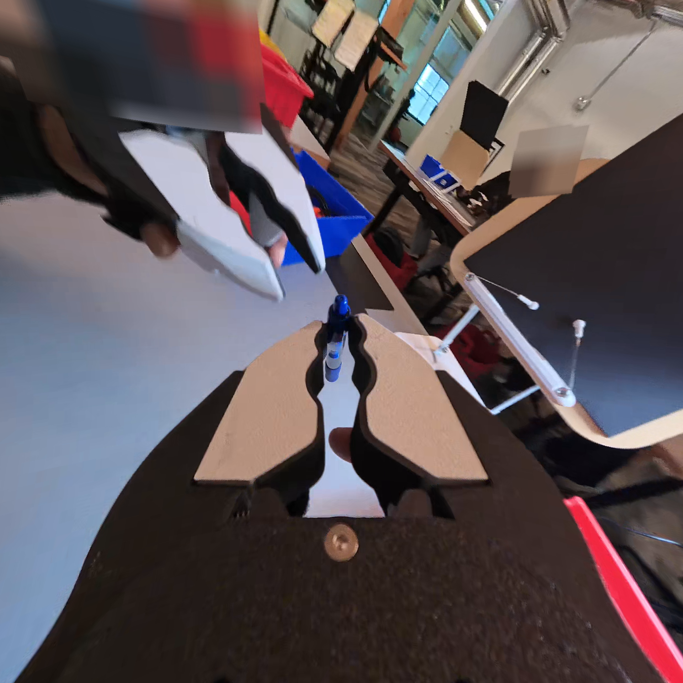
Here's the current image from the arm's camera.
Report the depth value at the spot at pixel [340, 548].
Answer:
Roughly 5.2 cm.
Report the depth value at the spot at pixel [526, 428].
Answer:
Roughly 120.5 cm.
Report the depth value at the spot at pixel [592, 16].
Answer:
Roughly 349.3 cm.
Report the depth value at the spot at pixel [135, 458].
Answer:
Roughly 21.8 cm.
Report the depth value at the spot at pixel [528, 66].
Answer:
Roughly 392.7 cm.
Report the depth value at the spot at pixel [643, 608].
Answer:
Roughly 26.7 cm.
